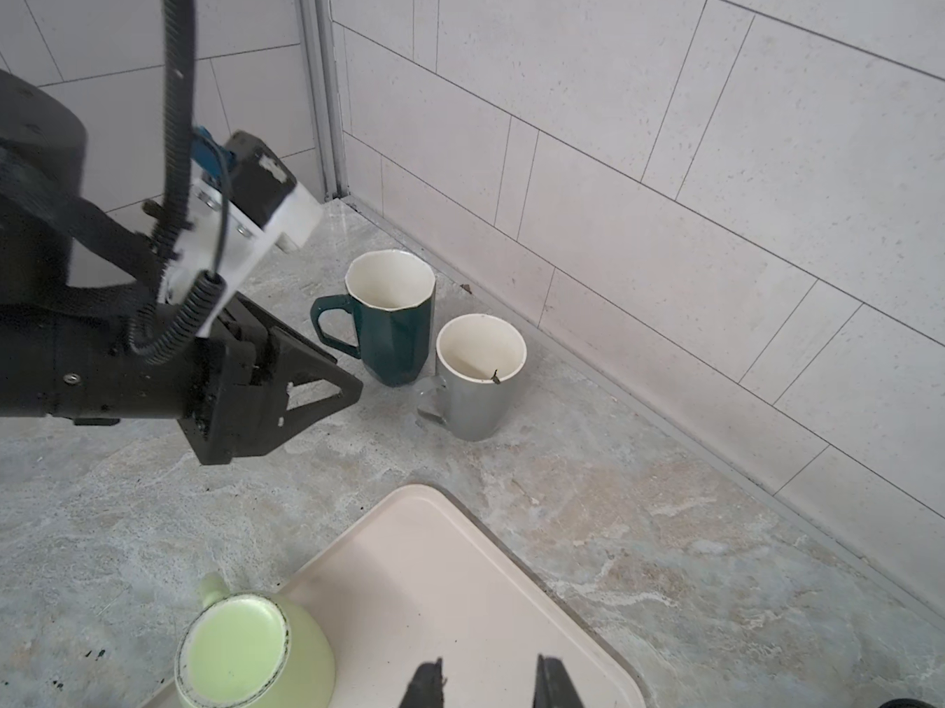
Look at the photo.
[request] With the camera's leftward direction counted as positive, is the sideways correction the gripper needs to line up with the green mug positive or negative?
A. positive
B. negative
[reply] A
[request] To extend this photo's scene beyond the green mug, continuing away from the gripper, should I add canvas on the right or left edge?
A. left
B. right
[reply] A
